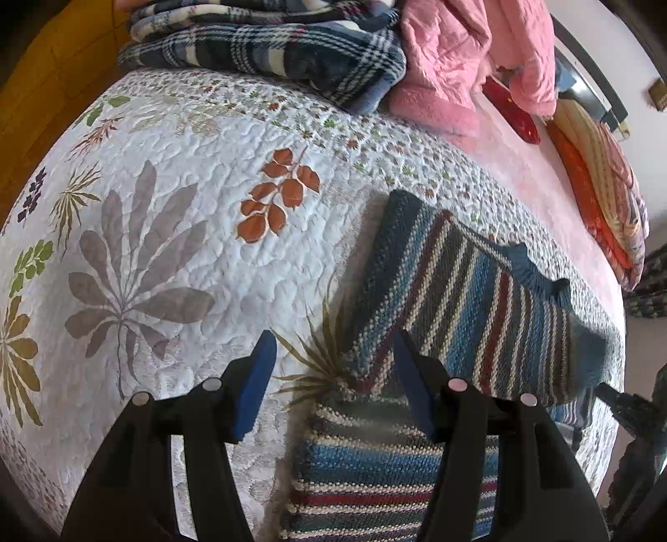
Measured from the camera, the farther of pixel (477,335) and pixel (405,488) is pixel (477,335).
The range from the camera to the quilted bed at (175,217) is 17.9cm.
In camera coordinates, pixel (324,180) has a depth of 22.5cm.
